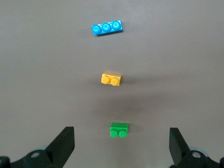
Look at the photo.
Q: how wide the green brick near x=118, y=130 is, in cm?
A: 6.5 cm or so.
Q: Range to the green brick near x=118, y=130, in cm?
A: About 58.0 cm.
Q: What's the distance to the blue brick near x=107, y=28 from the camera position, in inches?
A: The camera is 20.0 in from the blue brick near x=107, y=28.
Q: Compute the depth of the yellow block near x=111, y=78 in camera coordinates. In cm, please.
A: Roughly 54.5 cm.
